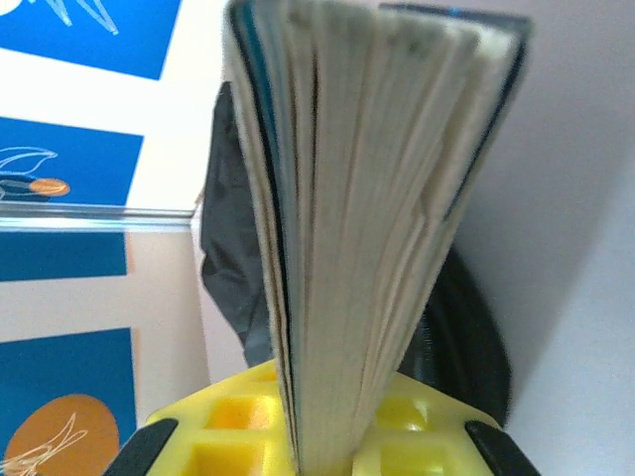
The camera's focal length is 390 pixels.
Is the gap between the camera and the spot at (571, 280) smaller than 0.4 m?
[A] No
[B] Yes
B
Depth comparison between the spot at (155, 81) and the spot at (582, 21): which is farther?
[A] the spot at (155, 81)
[B] the spot at (582, 21)
A
From where the camera sits, does the spot at (66, 367) lie nearer than the spot at (114, 89)?
[A] Yes
[B] No
B
